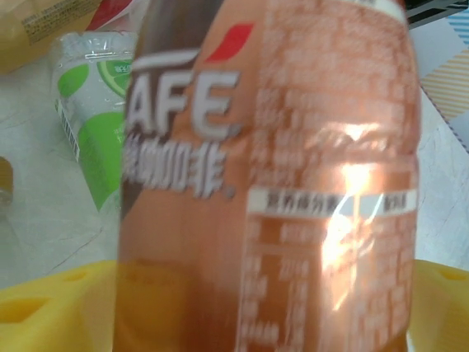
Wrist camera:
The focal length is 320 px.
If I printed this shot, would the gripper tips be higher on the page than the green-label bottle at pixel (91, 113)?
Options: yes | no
no
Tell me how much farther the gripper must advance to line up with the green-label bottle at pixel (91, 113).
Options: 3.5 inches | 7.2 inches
3.5 inches
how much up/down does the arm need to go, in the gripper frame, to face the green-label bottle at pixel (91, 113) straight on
0.8 inches up.
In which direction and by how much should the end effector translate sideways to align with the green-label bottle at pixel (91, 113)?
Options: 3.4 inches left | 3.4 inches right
3.4 inches left
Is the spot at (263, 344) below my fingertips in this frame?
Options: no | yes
yes
